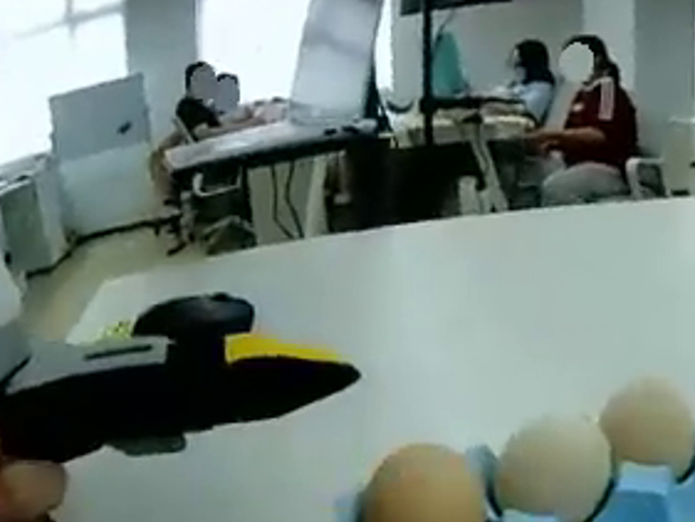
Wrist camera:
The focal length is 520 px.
depth at pixel <253, 38> (centimetres) = 415.8
pixel <604, 491> distance from viewpoint (centimetres) = 14.4
camera-nearest of pixel <639, 441> and pixel <260, 298> = pixel <639, 441>
pixel <594, 1> vs pixel <525, 149> depth delta (centimetres) = 152.0
sensor-to-pixel <515, 308> distance (centimetres) = 37.7
estimated 3D distance, pixel <525, 149> to pixel <604, 491> (centimetres) = 222.8
real distance pixel <594, 1> to pixel <515, 308> (centimetres) = 445.1
